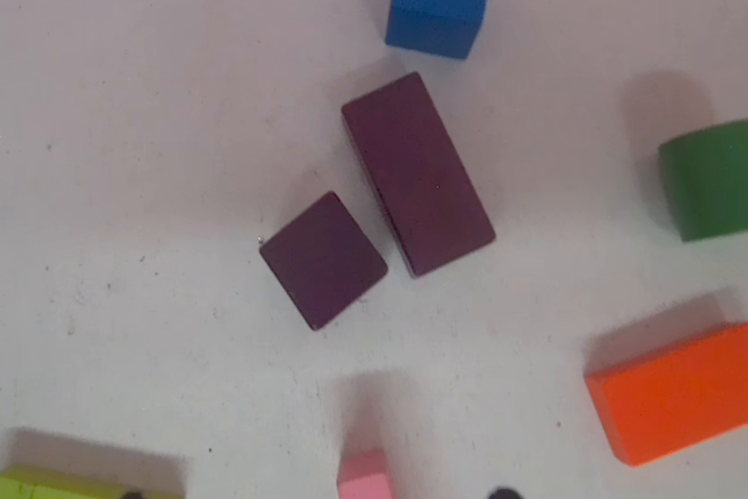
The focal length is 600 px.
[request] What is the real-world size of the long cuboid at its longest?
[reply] About 2.3 inches
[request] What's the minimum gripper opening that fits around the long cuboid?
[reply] About 1.2 inches
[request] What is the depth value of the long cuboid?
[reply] About 7.9 inches
